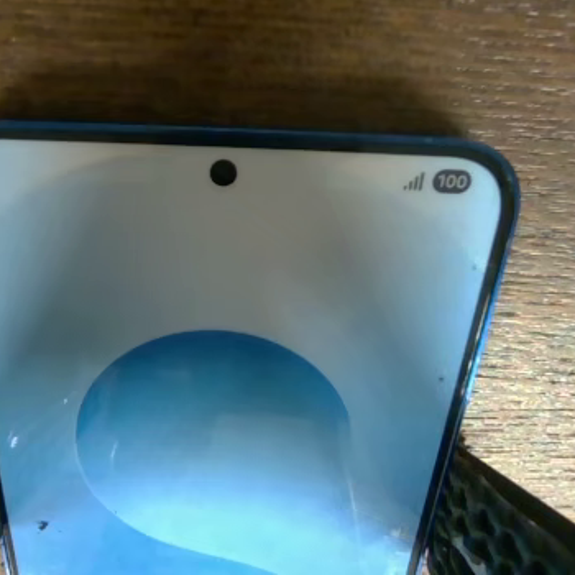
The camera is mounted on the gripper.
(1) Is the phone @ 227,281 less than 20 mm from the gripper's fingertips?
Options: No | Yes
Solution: No
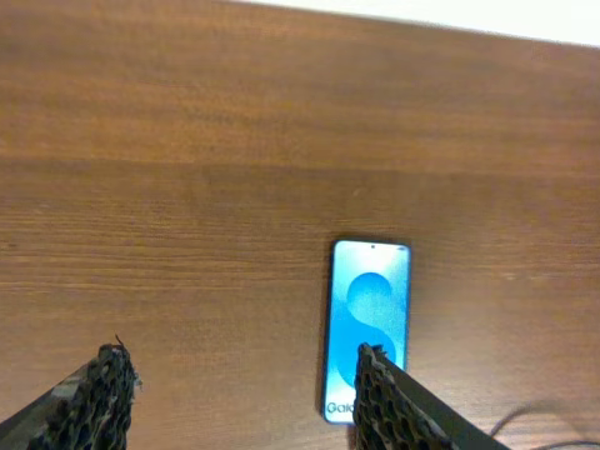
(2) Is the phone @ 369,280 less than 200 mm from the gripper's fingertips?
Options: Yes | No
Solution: No
